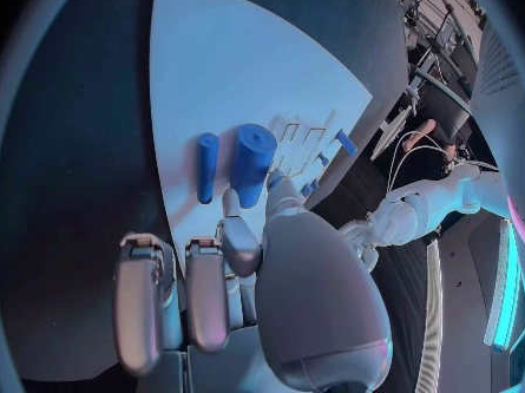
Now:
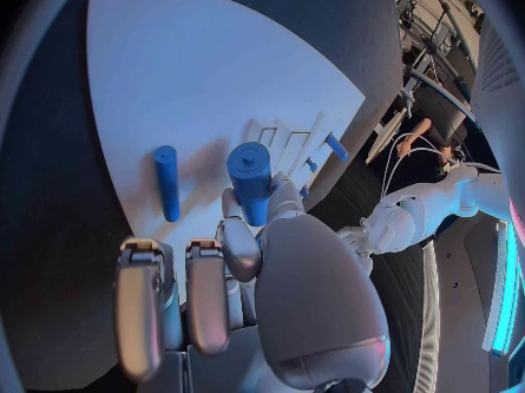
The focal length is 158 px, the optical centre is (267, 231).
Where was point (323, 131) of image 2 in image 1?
[335, 128]
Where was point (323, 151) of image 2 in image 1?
[334, 146]
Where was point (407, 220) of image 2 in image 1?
[411, 214]
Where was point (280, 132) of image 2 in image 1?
[301, 128]
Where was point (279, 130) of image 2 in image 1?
[300, 126]
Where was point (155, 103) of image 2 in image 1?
[203, 94]
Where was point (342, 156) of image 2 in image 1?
[352, 151]
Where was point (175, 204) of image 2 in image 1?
[209, 187]
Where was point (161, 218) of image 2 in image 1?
[194, 200]
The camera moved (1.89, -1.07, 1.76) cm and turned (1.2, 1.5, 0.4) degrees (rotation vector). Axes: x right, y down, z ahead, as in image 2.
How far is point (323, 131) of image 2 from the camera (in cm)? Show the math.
Same point in image 1: (335, 128)
Lens distortion: too large to triangulate
Estimated depth ≈ 21.6 cm
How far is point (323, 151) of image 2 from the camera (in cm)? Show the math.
Same point in image 1: (334, 146)
Lens distortion: too large to triangulate
Estimated depth ≈ 28.0 cm
